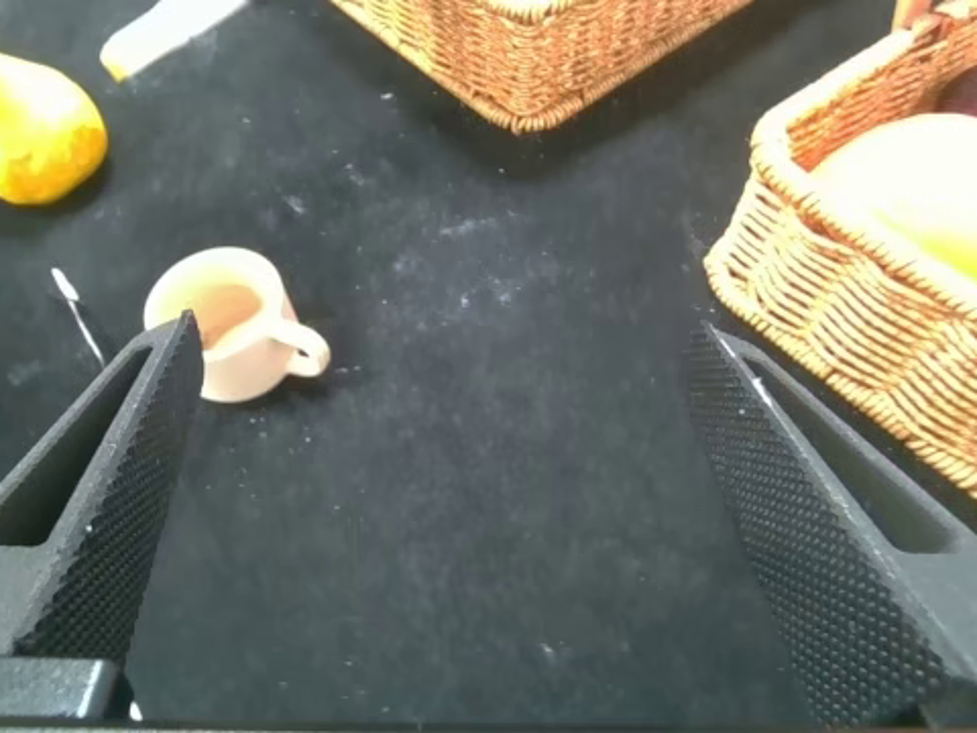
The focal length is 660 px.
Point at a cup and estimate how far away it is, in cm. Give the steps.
Position in the image: (224, 324)
Opposite edges: (184, 259), (273, 388)
Size in the image = √((273 - 184)² + (388 - 259)²) = 157 px
True size ≈ 6.5 cm
Distance from the camera = focal length · true size / size in the image = 660 · 6.5 / 157 = 27.3 cm
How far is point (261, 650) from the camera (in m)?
0.23
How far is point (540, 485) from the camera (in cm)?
24.1
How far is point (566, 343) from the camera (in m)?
0.27
